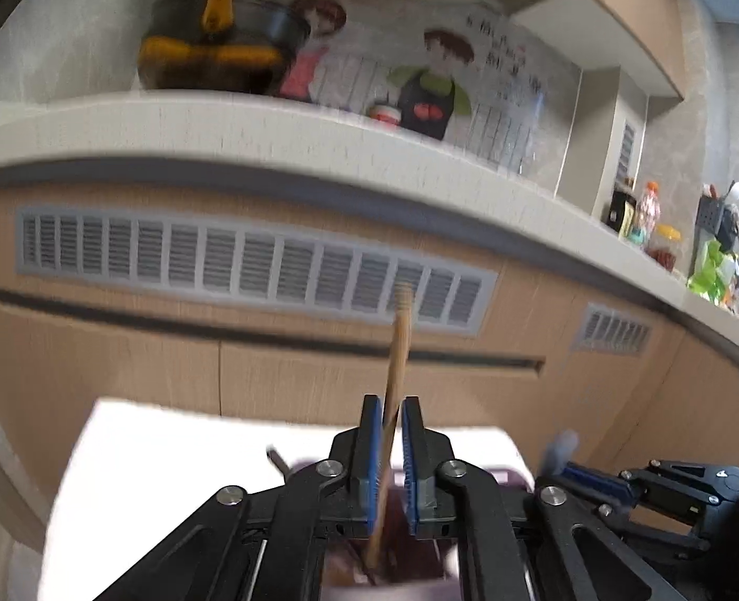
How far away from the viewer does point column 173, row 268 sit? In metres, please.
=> 0.270
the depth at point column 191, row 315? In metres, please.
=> 0.291
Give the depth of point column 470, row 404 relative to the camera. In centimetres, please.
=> 42.2
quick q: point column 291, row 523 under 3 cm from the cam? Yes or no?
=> no
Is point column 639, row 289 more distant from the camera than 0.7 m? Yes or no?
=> no
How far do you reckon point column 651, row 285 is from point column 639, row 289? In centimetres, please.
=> 3.5
